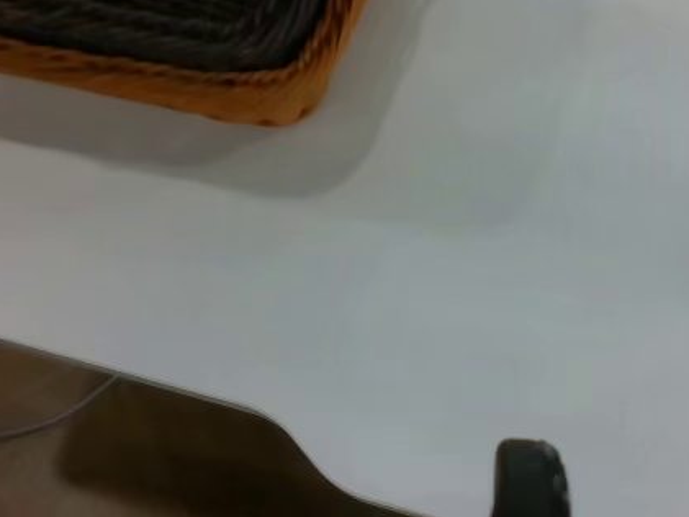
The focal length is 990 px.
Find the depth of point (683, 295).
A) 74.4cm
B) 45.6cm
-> B
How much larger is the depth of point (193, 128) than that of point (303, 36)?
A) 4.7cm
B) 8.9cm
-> B
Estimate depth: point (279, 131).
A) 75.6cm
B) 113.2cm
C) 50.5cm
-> C
